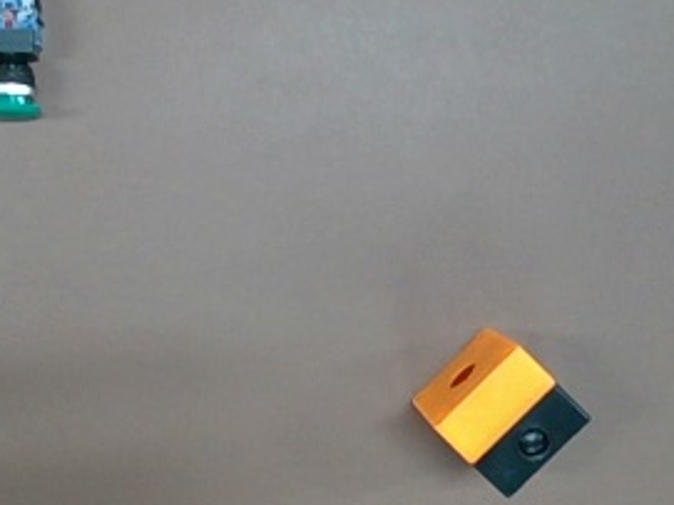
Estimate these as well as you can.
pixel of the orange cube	(498,409)
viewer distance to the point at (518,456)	0.60 m.
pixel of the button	(11,50)
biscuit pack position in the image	Biscuit pack not visible.
